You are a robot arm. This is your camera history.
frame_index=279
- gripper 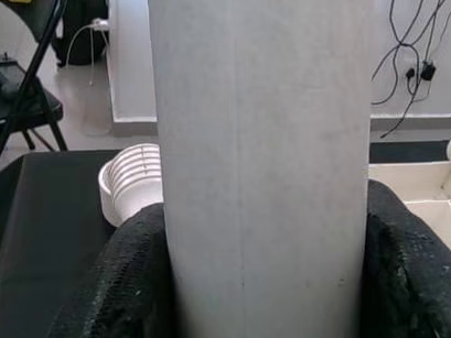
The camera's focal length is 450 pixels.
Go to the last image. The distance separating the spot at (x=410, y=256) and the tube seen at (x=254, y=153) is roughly 2.8 cm.
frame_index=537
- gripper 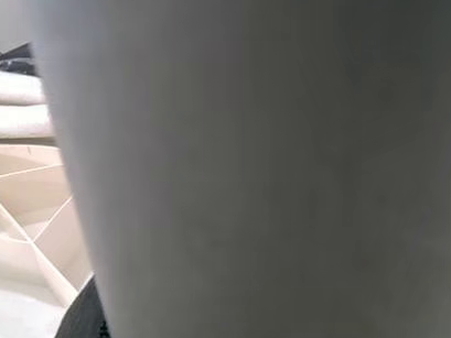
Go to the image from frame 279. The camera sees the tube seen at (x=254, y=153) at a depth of 6.2 cm.
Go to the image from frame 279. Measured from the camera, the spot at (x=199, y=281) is 7.0 cm away.
